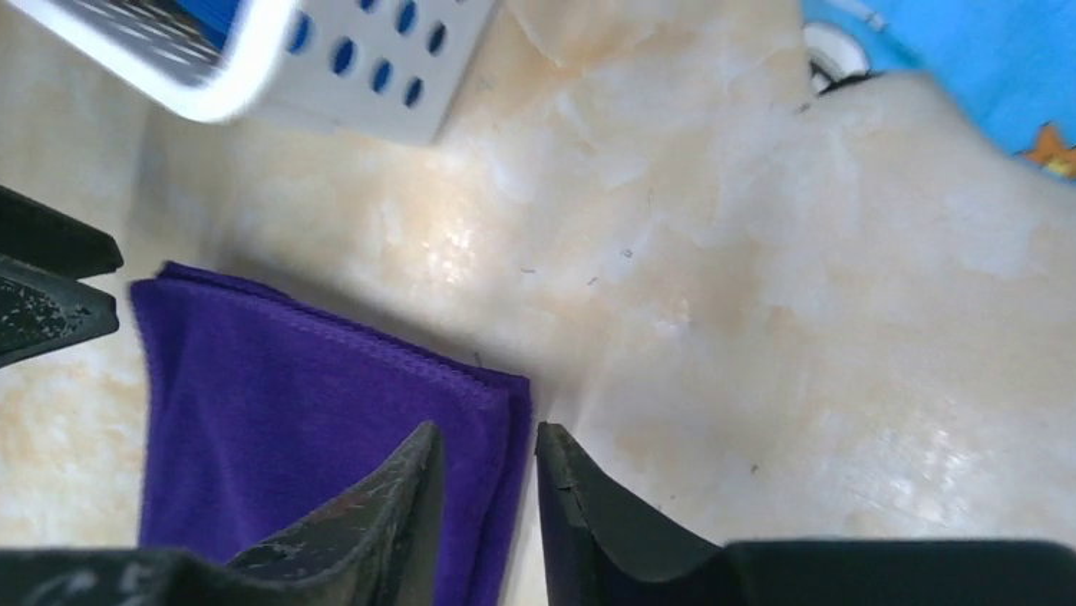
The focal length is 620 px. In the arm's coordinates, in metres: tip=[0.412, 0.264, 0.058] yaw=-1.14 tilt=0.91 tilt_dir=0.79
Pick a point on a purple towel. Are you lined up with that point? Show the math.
Purple towel: at (291, 394)
Going straight down, the gripper lands at: (548, 413)
Error right in the image ≈ -0.086 m
Error up in the image ≈ 0.002 m
Image right, in the arm's axes = (cos(yaw), sin(yaw)) = (cos(-1.14), sin(-1.14)) = (0.418, -0.909)
Image up, in the arm's axes = (-sin(yaw), cos(yaw)) = (0.909, 0.418)
Move = error right · image right + error up · image up = -0.086 · (0.418, -0.909) + 0.002 · (0.909, 0.418) = (-0.034, 0.079) m
New position = tip + move = (0.412, 0.264) + (-0.034, 0.079) = (0.378, 0.343) m
Length of the move = √((-0.034)² + 0.079²) = 0.086 m
Lined up (within 0.02 m)? 0.086 ≥ 0.02, so no
